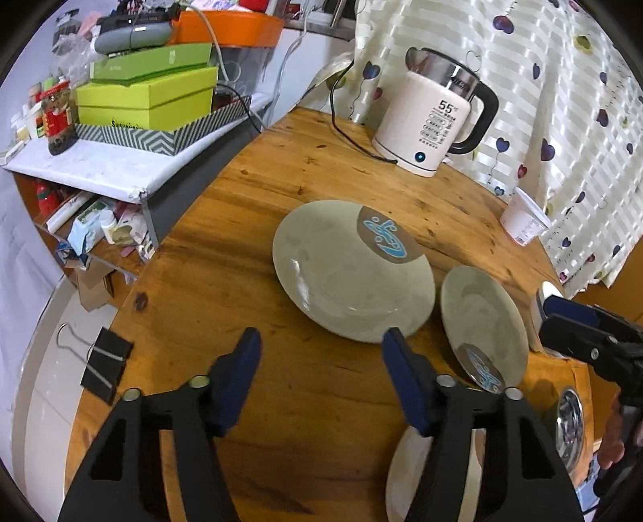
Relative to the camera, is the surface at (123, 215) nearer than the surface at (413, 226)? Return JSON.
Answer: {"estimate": false}
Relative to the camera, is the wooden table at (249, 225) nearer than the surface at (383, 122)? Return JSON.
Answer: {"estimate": true}
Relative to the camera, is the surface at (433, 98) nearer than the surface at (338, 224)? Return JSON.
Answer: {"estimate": false}
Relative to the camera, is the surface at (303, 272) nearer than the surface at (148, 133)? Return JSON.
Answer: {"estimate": true}
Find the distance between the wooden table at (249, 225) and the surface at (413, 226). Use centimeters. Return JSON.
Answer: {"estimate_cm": 20.1}
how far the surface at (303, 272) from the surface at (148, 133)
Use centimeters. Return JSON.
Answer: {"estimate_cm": 28.7}
